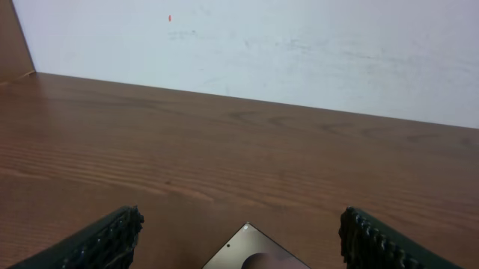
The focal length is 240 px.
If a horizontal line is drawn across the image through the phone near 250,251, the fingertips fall above it.
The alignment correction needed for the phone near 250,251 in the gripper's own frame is 0.010 meters to the right and 0.152 meters down.
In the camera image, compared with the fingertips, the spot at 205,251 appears lower.
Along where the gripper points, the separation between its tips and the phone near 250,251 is 0.105 meters.
